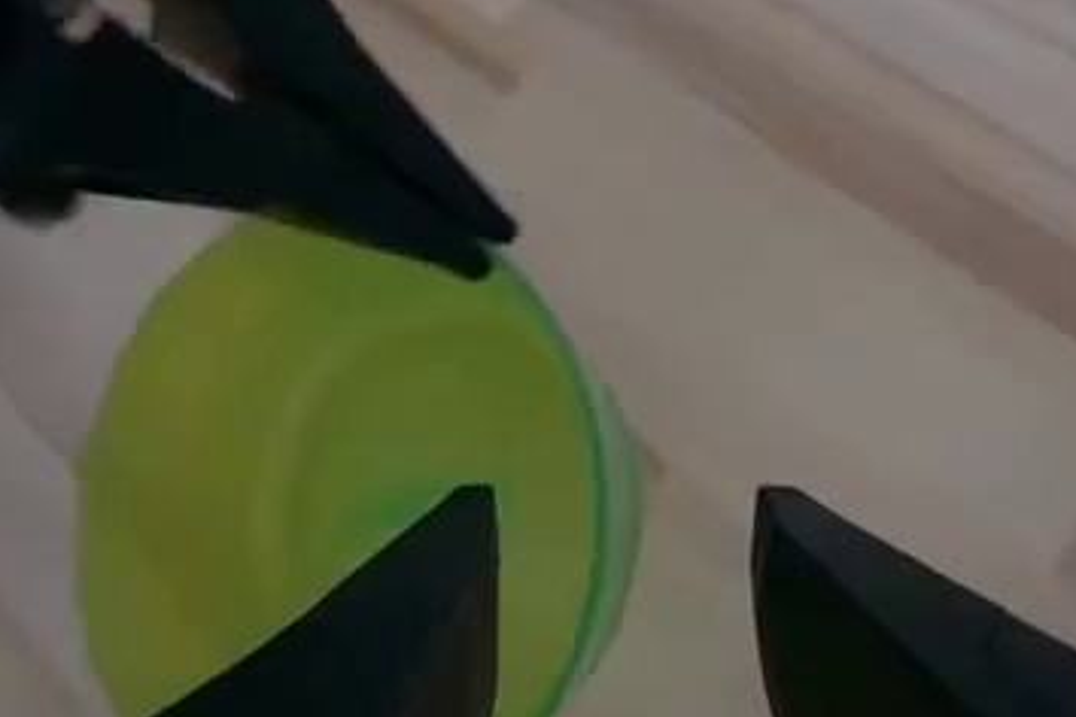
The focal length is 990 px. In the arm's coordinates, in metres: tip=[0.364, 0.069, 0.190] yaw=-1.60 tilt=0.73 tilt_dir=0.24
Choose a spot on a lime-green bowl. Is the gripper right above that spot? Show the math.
Lime-green bowl: at (348, 381)
Where the gripper would land: (722, 633)
Gap right in the picture ≈ -0.073 m
Gap up in the picture ≈ 0.048 m
Picture right, in the arm's axes = (cos(yaw), sin(yaw)) = (cos(-1.60), sin(-1.60)) = (-0.029, -1.000)
Picture up, in the arm's axes = (-sin(yaw), cos(yaw)) = (1.000, -0.029)
Move = gap right × picture right + gap up × picture up = -0.073 × (-0.029, -1.000) + 0.048 × (1.000, -0.029) = (0.050, 0.072) m
New position = tip + move = (0.364, 0.069) + (0.050, 0.072) = (0.414, 0.141) m
Length of the move = √(0.050² + 0.072²) = 0.088 m
Lined up (within 0.02 m)? 0.088 ≥ 0.02, so no
